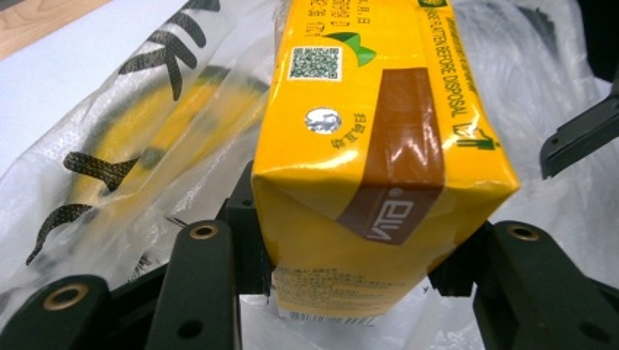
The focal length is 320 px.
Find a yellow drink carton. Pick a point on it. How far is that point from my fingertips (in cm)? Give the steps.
Where the fingertips would meet: pixel (338, 193), depth ≈ 11.2 cm
Yellow drink carton: pixel (383, 178), depth ≈ 5.4 cm
Forward = object depth - fingertip depth = 5.4 - 11.2 = -5.8 cm
Right of the fingertips ≈ 0.2 cm
Down from the fingertips ≈ -0.6 cm
Distance = √(forward² + right² + down²) = √((-5.8)² + 0.2² + (-0.6)²) = 5.8 cm
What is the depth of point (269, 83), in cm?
16.8
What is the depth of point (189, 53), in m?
0.124
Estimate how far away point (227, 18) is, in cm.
13.6
